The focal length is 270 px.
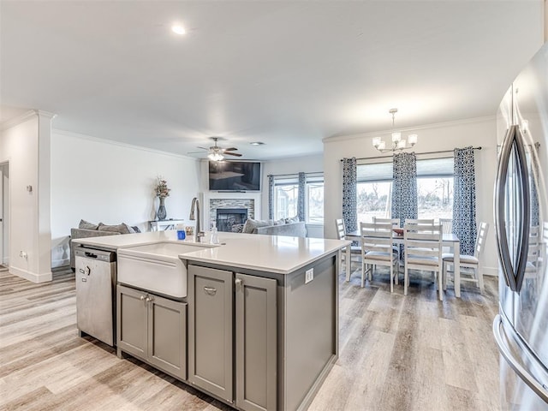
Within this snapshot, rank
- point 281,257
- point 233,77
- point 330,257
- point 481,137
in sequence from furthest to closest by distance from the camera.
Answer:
point 481,137 → point 233,77 → point 330,257 → point 281,257

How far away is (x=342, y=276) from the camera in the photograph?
461 cm

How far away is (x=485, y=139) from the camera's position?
4.43 m

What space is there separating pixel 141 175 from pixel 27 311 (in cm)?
405

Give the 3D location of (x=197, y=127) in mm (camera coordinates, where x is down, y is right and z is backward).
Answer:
(-1405, -1374, -4859)

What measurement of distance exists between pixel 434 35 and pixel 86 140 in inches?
242

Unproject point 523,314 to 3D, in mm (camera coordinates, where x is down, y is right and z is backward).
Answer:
(405, 926, -1006)

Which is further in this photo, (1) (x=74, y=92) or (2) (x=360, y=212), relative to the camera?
(2) (x=360, y=212)

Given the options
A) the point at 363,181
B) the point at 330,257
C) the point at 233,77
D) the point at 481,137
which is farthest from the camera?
the point at 363,181

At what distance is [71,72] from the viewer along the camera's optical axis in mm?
2854

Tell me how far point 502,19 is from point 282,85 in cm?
199

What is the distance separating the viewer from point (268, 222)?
17.7 feet

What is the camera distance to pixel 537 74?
91cm

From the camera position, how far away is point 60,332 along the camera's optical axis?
262 cm

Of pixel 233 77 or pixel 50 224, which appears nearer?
pixel 233 77

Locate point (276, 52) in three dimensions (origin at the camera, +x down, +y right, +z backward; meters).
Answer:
(-1.41, 0.02, -2.51)

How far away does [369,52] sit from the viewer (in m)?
2.50

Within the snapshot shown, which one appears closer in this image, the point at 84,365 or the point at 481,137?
the point at 84,365

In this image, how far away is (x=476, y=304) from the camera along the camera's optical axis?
3.29m

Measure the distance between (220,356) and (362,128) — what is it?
4530 millimetres

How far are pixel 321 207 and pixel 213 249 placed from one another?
5923mm

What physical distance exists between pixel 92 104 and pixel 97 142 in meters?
2.31

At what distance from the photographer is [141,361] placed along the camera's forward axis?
216cm
